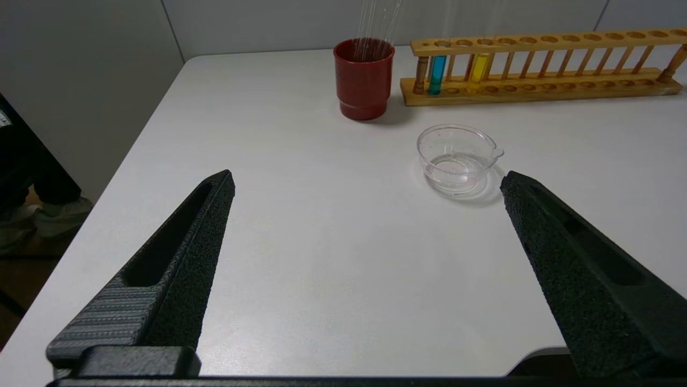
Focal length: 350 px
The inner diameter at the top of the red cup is 7 cm.
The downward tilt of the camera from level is 47 deg.
